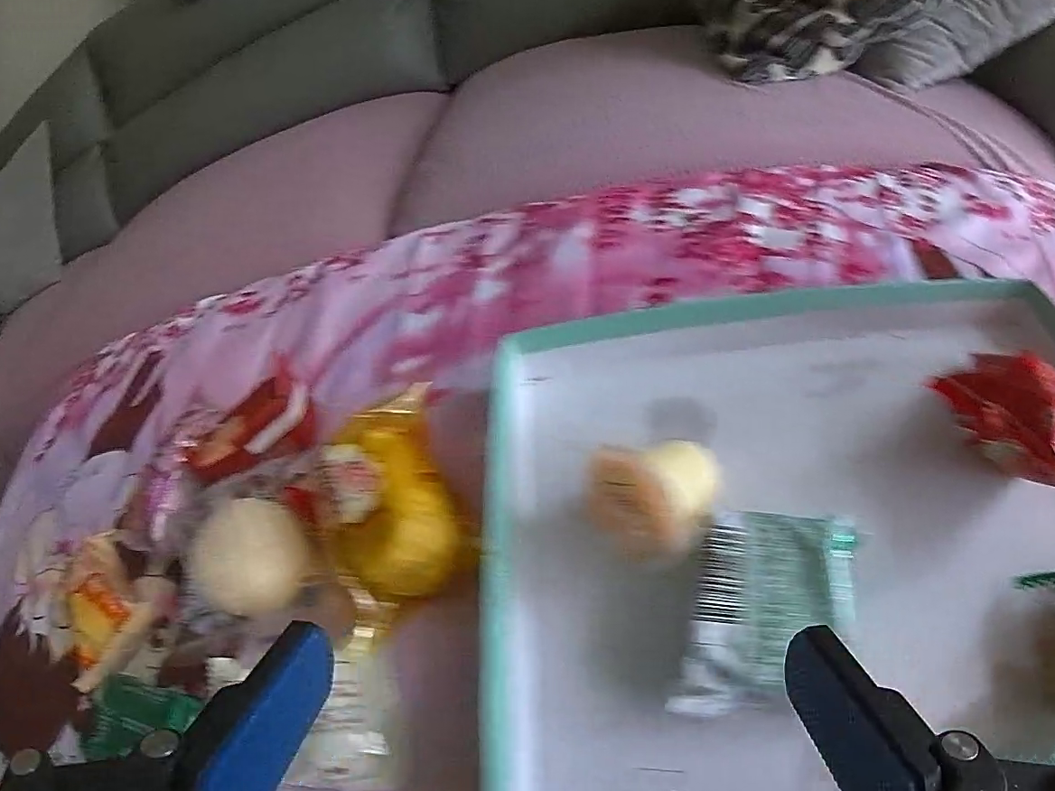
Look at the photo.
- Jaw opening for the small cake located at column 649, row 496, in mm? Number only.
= 47
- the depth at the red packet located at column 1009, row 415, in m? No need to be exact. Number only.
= 0.15
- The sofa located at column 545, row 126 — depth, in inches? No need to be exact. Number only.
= 18
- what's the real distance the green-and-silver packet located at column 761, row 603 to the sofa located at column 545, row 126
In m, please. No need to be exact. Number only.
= 0.47
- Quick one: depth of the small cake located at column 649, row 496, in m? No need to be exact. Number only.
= 0.18
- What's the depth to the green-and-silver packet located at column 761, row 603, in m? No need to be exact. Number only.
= 0.16
